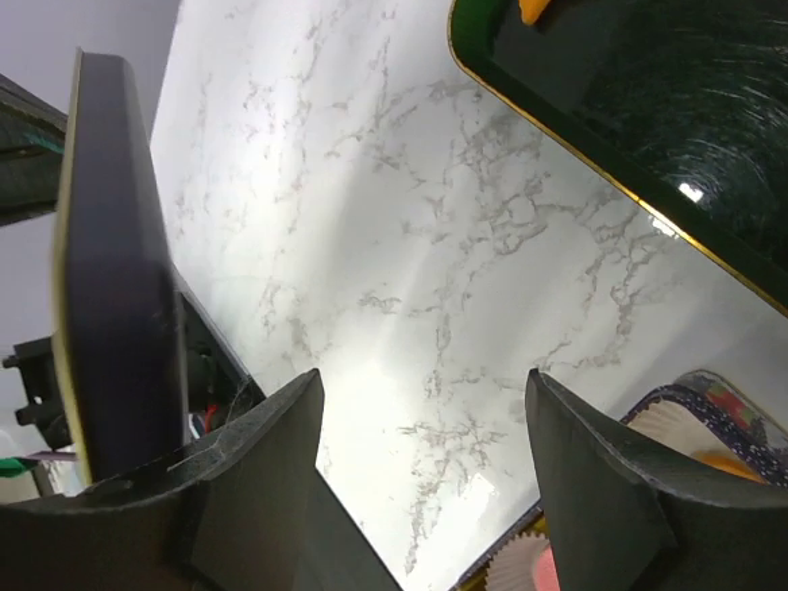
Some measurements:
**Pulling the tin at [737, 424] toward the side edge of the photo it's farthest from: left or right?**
left

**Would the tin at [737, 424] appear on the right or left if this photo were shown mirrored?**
left

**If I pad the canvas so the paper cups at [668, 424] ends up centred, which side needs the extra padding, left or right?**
right

